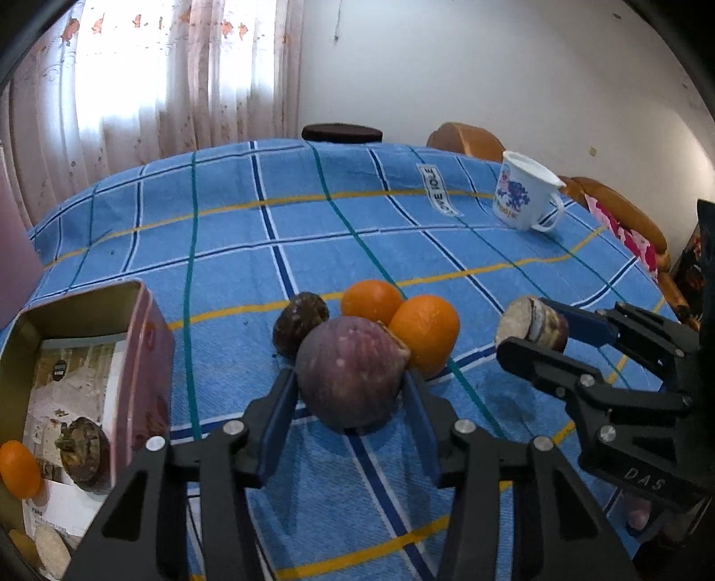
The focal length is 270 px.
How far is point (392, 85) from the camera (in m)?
1.71
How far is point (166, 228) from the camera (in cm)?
24.0
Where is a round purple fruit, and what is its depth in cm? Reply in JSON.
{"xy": [351, 373], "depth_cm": 10.2}
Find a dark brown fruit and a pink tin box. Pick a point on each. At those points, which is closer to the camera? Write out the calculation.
Dark brown fruit: at (300, 324), depth ~ 13.4 cm
Pink tin box: at (148, 358), depth ~ 10.9 cm
Depths: 10.9 < 13.4
Closer: pink tin box
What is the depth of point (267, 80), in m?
1.36
